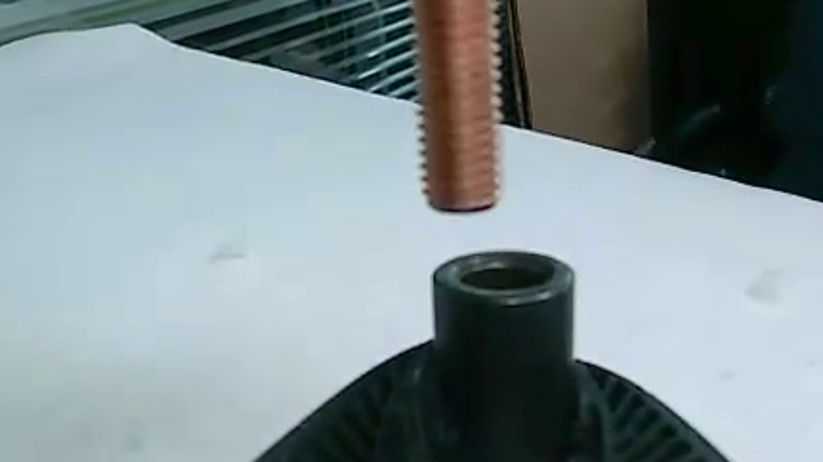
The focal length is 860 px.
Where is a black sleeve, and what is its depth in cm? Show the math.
Position in the image: (503, 386)
Opposite edges: (440, 396), (577, 396)
Size in pixels = 577 - 440 = 137 px
True size: about 2.0 cm
Depth = focal length * true size / size in pixels = 860 * 2.0 / 137 = 12.6 cm
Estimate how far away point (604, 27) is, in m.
1.27
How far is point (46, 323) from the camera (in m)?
0.34
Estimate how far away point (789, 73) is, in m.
0.48
